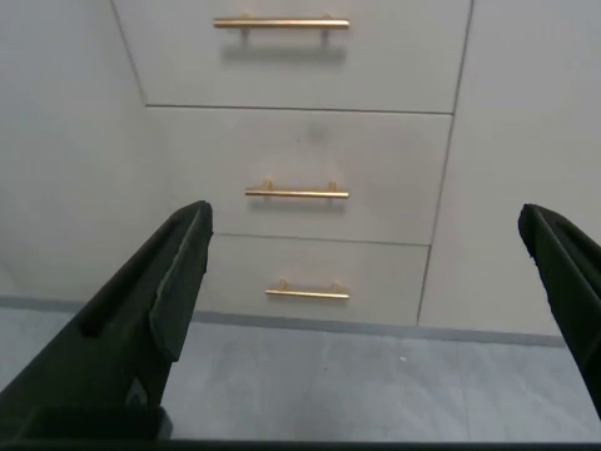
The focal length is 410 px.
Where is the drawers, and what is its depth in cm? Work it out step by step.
Pixel: (303, 157)
Endpoints: (171, 172), (439, 179)
Span in pixels = sqrt((439 - 171)**2 + (179 - 172)**2) = 268 px
Physical span ~ 39.9 cm
Depth = focal length * physical span / span in pixels = 410 * 39.9 / 268 = 61.0 cm
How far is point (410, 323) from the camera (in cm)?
79.6
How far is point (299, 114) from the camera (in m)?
0.539
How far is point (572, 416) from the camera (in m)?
0.773
